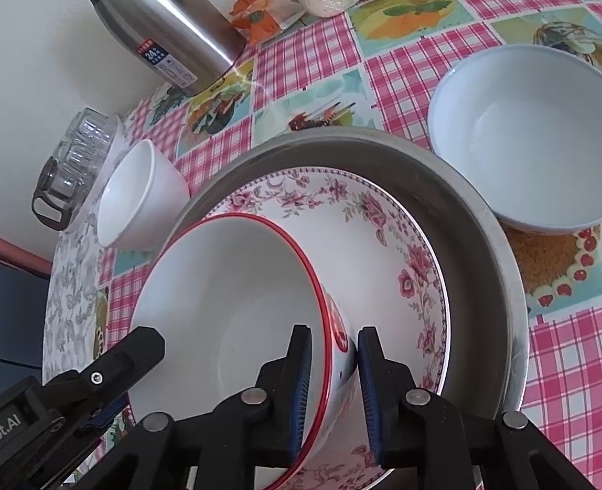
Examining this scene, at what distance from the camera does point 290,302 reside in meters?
0.16

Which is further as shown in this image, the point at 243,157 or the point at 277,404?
the point at 243,157

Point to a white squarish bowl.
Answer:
[139,194]

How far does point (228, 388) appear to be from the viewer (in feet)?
0.54

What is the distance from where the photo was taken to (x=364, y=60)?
0.852 ft

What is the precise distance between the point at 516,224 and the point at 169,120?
46.9cm

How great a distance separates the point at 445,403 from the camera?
0.228 feet

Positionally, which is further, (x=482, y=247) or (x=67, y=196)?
(x=67, y=196)

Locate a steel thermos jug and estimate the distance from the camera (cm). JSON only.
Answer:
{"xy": [154, 21], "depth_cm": 30.3}

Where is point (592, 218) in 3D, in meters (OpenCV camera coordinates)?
(0.121, -0.012, 0.093)

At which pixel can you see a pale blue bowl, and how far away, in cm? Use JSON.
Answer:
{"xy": [532, 142], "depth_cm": 13.7}

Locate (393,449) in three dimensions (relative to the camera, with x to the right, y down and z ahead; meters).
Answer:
(0.020, 0.048, 0.062)

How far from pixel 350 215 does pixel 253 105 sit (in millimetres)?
217

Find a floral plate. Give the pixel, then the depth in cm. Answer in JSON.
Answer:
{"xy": [375, 237], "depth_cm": 16.0}

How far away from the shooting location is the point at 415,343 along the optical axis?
0.428 ft

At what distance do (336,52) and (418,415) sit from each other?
0.32 meters

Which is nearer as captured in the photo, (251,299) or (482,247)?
(482,247)

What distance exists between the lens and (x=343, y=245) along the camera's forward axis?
176 mm

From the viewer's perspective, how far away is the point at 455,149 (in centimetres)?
14.5

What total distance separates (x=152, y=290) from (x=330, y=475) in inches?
4.95

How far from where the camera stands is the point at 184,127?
38.9 centimetres

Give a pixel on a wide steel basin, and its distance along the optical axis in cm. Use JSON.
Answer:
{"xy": [490, 258], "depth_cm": 10.8}
